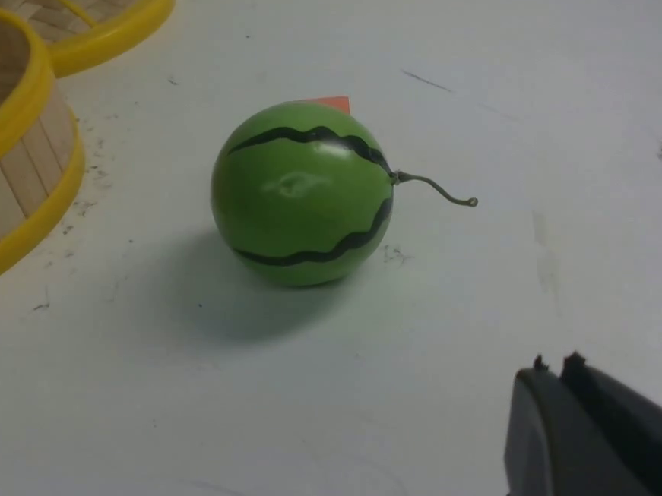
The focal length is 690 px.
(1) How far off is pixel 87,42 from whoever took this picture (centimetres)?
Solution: 46.0 cm.
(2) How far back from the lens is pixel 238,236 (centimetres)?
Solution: 26.6 cm.
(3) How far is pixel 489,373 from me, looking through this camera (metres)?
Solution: 0.262 m.
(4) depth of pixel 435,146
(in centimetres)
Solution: 37.2 cm.
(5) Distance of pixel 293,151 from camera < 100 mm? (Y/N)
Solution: N.
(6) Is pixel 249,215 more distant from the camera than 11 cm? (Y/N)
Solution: Y.
